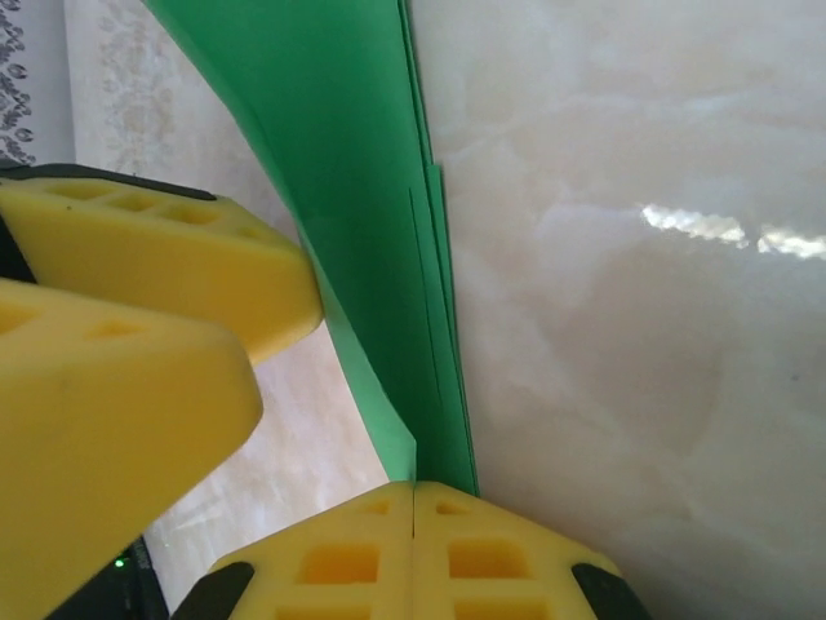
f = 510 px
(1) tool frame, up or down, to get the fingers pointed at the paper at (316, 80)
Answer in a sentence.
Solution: To aim directly at the paper at (316, 80), the end effector must shift, in its own frame, up.
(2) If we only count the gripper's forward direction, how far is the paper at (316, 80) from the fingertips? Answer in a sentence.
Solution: The forward offset of the paper at (316, 80) from the gripper's fingertips along the approach axis is 4 cm.
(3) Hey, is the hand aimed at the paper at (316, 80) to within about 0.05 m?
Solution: no
